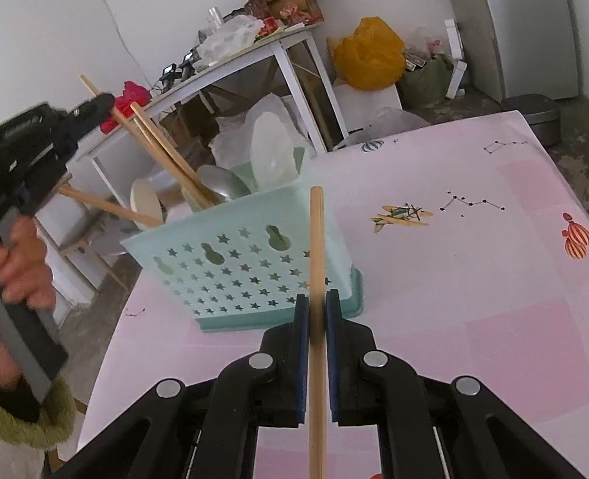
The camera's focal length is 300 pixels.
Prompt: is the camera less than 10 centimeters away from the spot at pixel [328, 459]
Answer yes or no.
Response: No

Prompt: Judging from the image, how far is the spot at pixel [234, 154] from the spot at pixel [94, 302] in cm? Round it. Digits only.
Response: 127

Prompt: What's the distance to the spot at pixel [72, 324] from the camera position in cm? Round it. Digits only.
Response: 149

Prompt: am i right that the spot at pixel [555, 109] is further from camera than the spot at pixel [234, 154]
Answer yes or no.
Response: No

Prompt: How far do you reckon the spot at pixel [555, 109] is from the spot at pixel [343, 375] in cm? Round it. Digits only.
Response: 142

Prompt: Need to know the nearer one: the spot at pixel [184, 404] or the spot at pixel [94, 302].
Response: spot at pixel [184, 404]

